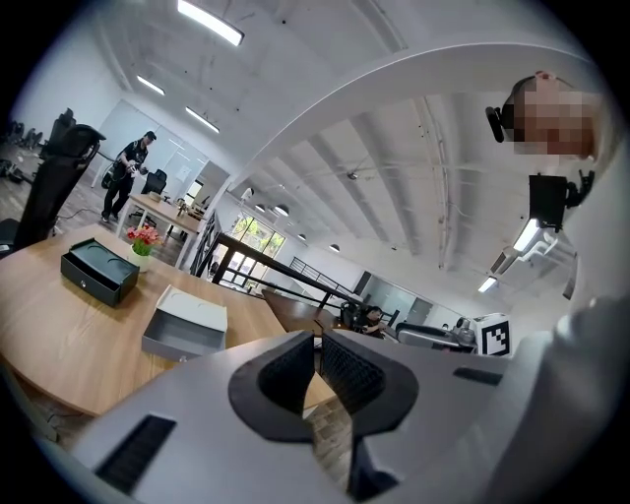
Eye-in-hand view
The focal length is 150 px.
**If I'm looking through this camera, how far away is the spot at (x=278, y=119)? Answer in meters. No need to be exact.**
2.6 meters.

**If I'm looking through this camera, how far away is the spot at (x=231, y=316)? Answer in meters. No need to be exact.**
0.6 meters.

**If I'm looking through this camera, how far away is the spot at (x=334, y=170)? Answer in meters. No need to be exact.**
3.5 meters.

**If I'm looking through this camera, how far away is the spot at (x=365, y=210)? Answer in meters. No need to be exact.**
4.4 meters.

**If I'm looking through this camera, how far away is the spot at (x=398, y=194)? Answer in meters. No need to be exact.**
3.1 meters.

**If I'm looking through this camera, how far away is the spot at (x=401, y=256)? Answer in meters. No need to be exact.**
5.4 meters.

